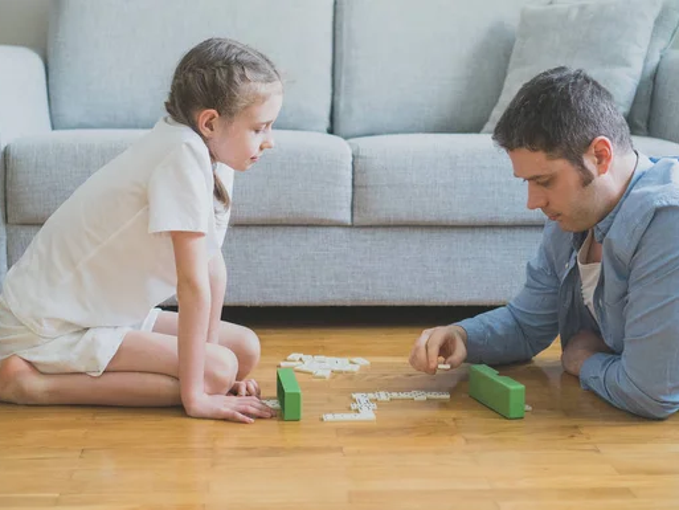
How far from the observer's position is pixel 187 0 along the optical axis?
3254 millimetres

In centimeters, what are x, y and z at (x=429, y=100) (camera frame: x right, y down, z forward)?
(28, -49, 332)

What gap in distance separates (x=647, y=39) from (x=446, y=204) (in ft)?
2.93

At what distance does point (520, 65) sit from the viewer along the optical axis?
319 cm

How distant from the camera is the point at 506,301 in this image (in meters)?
2.77

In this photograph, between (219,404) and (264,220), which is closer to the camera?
(219,404)

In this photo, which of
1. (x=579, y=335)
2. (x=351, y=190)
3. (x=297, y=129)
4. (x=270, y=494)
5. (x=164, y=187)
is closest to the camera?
(x=270, y=494)

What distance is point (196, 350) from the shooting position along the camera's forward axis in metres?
1.94

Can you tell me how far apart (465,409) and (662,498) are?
52cm

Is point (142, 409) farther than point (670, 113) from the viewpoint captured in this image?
No

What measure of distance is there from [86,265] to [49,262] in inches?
3.1

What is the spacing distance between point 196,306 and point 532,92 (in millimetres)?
735

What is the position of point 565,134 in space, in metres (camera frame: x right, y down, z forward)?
(0.41, -0.22, 1.90)

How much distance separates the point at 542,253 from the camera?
230 centimetres

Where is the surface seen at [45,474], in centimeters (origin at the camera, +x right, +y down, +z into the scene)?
(-47, 35, 169)

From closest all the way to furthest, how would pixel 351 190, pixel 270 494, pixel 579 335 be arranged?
pixel 270 494, pixel 579 335, pixel 351 190

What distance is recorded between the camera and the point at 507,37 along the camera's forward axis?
335cm

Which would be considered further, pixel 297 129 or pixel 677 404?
pixel 297 129

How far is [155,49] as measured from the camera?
3.23m

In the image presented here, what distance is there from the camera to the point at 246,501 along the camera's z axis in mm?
1586

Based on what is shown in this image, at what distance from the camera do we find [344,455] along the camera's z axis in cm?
180

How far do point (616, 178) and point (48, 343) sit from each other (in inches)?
44.3

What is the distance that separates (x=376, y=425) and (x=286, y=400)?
0.17 m
